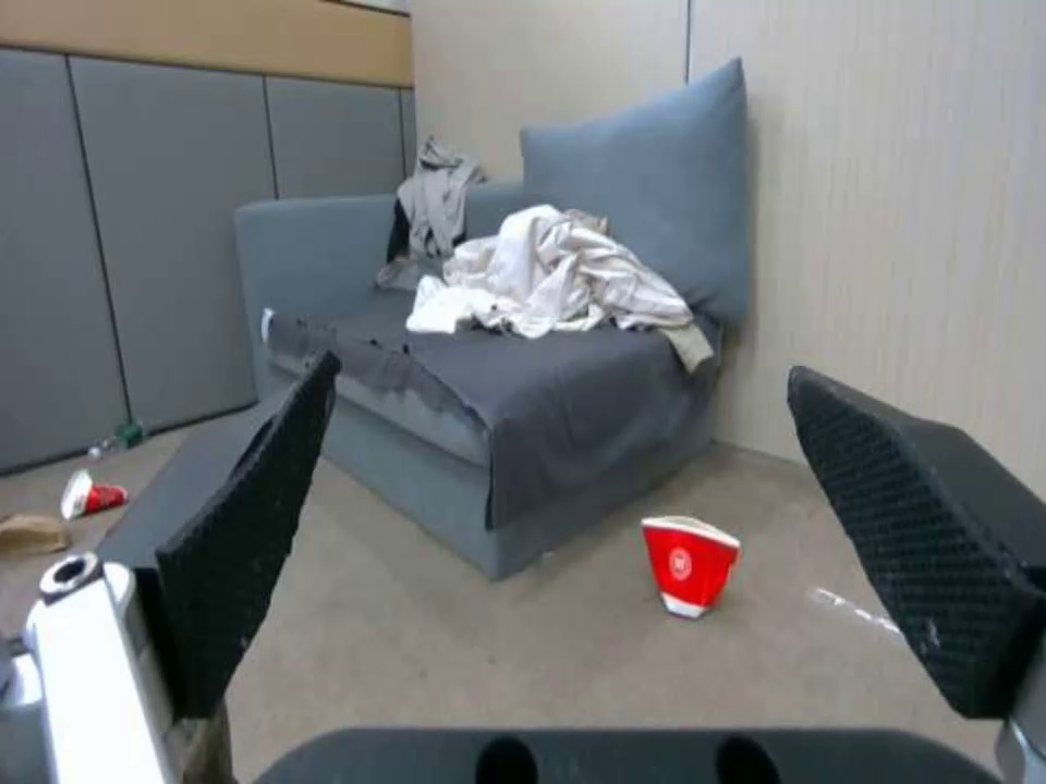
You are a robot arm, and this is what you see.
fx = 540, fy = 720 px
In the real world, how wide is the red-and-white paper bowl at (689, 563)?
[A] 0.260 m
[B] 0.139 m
B
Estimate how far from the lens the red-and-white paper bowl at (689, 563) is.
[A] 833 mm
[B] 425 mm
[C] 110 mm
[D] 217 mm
A
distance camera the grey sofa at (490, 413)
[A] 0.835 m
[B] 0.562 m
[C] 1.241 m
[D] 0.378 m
A
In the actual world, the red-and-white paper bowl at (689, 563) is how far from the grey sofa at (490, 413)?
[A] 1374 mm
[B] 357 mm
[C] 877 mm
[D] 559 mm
B
